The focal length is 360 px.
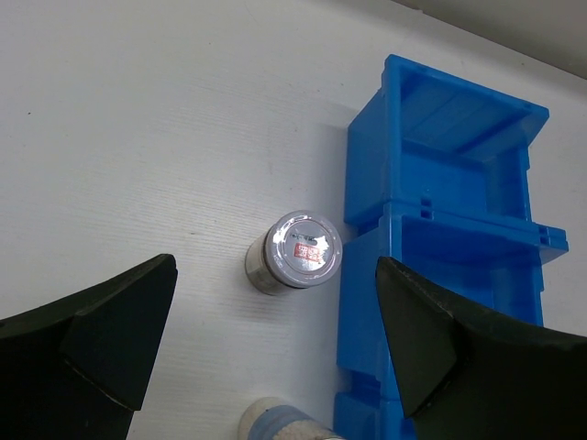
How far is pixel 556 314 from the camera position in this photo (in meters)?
0.467

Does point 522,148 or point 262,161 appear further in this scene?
point 522,148

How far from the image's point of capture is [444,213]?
31.1 cm

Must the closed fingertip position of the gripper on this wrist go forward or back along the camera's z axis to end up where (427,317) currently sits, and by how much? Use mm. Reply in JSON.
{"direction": "back", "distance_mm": 56}

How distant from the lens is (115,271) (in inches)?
12.62

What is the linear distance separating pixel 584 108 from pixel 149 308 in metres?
0.769

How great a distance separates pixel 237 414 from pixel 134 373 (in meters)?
0.242

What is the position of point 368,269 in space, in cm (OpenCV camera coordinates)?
(7.4, 4.1, 32.5)

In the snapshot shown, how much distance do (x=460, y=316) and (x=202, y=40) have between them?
42.3 centimetres

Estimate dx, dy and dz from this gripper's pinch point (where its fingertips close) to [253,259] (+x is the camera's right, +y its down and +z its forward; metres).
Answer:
(-0.024, 0.016, 0.174)

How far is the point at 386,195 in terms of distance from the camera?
12.00 inches

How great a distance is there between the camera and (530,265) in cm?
40.4

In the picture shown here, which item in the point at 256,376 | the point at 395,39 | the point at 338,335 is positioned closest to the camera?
the point at 256,376

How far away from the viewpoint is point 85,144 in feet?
1.120

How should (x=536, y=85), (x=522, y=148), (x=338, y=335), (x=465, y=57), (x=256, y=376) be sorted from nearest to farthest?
(x=256, y=376) → (x=338, y=335) → (x=522, y=148) → (x=465, y=57) → (x=536, y=85)

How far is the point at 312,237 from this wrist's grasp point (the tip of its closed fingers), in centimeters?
13.5

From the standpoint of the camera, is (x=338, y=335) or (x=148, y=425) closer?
(x=148, y=425)

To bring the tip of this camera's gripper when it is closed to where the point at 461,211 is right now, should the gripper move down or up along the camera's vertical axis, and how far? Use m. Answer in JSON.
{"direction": "up", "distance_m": 0.027}

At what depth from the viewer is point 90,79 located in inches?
14.14

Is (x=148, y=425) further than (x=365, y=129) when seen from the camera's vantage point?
No

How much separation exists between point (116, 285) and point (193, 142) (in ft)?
0.953

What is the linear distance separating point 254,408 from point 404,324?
0.250 meters

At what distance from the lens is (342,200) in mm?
412

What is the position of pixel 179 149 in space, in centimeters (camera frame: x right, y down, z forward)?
(-11.0, -7.5, 36.8)

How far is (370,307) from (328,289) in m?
0.075

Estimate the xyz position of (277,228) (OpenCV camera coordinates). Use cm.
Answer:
(-0.7, 0.4, 27.8)

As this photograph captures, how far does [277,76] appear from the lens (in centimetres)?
42.8
